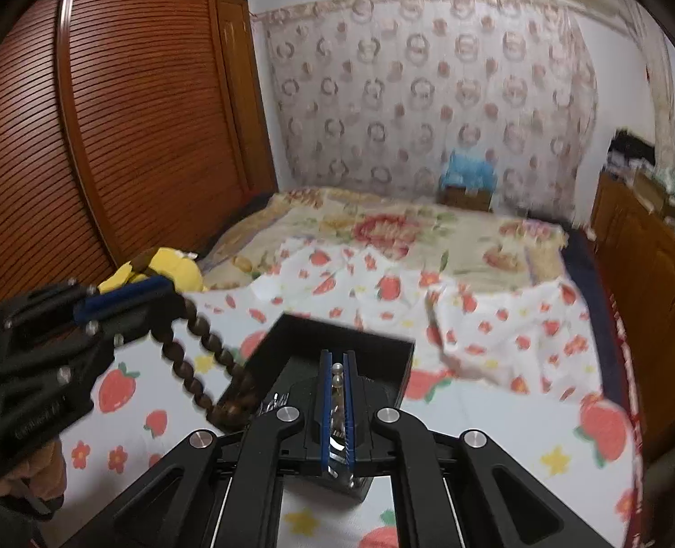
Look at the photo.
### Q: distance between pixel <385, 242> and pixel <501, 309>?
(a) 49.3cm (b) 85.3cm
a

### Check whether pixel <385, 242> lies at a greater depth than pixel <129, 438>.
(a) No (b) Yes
b

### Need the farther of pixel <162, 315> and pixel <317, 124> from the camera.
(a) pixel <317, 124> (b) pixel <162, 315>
a

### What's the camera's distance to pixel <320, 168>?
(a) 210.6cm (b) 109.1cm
a

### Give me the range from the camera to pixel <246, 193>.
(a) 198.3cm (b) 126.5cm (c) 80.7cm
b

